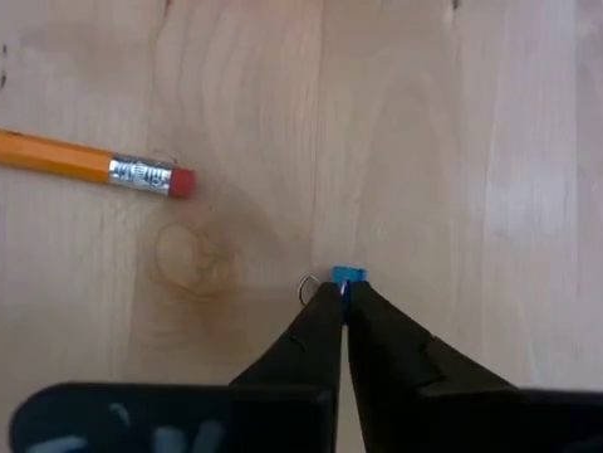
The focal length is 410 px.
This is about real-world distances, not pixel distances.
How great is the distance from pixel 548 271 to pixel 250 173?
104 millimetres

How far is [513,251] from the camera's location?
0.435ft

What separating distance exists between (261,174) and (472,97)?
0.249 feet

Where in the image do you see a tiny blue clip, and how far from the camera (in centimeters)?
(348, 273), 11.3 centimeters

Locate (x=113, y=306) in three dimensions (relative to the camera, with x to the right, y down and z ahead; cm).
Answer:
(-4.6, 1.9, 9.7)

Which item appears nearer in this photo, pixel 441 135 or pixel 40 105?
pixel 40 105

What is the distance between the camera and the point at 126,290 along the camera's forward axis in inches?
3.88

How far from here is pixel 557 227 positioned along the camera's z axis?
0.456ft

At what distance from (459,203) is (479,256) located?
1.8cm

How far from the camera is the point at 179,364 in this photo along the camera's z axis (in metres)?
0.100

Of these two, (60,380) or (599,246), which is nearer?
(60,380)

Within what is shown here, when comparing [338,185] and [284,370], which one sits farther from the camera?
[338,185]

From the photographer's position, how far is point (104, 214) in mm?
99

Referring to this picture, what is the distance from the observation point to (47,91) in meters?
0.098

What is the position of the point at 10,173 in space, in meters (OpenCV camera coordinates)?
(-0.069, -0.013, 0.094)

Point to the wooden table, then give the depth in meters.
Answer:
[516, 150], 0.137 meters

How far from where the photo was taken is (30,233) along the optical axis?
0.094 m

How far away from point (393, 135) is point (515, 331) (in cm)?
7.3

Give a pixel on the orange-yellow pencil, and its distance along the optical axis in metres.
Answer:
(25, 150), 0.091 metres

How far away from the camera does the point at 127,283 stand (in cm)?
9.9
